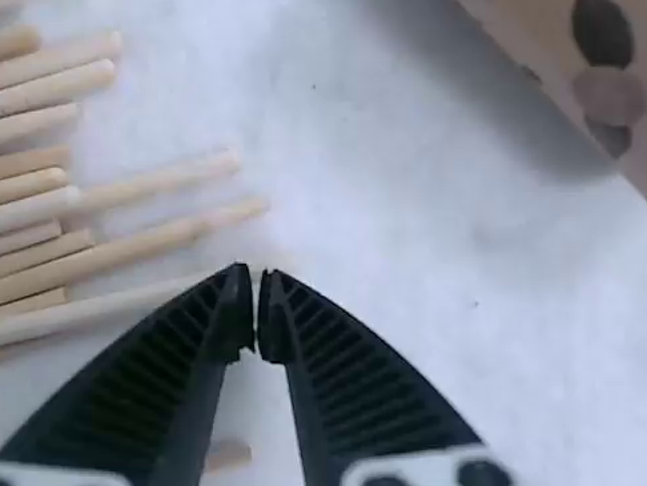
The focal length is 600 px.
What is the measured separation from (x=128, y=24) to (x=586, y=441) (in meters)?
0.15

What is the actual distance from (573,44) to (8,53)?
122 millimetres

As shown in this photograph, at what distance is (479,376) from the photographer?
0.487 ft

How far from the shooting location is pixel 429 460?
0.08m

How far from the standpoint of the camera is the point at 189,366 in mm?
103

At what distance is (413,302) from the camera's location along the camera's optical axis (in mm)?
148

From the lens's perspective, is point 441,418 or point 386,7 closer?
point 441,418

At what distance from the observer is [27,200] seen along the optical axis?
13.4 centimetres

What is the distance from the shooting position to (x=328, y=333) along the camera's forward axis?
113 millimetres

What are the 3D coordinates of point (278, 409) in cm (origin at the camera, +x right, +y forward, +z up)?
(-1.1, 14.4, -3.9)

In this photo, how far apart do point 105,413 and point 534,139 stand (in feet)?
0.38

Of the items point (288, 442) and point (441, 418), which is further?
point (288, 442)

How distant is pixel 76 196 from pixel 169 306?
4.0 cm

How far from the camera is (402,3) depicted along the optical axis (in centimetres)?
15.1

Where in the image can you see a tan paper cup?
(549, 23)

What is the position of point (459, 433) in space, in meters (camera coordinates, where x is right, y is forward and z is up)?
(0.020, 0.091, -0.028)

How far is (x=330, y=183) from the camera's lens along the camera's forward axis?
147mm
